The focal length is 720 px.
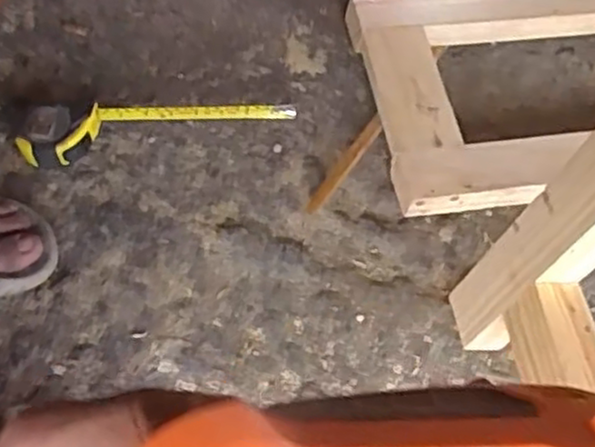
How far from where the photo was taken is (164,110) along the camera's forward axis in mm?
705

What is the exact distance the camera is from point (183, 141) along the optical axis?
2.390 feet

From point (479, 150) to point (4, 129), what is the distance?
1.558ft

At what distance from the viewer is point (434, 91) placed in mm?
736

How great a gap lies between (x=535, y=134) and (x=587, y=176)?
0.782 ft

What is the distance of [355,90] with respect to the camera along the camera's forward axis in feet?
2.615

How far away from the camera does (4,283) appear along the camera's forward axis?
601 mm

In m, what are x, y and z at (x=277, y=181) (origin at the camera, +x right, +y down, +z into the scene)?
(-0.020, -0.042, 0.713)

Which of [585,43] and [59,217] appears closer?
[59,217]

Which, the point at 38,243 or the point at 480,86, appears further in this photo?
the point at 480,86

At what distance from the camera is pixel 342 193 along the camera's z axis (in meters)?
0.729

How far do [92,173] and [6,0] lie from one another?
0.879 feet

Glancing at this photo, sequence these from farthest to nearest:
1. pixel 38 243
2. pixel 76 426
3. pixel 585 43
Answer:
1. pixel 585 43
2. pixel 38 243
3. pixel 76 426

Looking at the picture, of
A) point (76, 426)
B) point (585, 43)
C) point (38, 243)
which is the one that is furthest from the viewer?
point (585, 43)

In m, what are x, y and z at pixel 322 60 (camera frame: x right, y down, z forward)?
(0.027, -0.184, 0.809)

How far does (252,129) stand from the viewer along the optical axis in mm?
747

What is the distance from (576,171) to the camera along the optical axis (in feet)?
1.677

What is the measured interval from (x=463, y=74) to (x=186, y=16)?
1.062 ft

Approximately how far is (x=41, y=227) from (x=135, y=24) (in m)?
0.290

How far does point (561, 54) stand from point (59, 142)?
59.4 cm

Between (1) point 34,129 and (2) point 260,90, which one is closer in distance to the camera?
(1) point 34,129

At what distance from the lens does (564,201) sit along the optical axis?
52.7 centimetres

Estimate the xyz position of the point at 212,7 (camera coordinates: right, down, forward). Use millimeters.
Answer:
(-101, -256, 838)
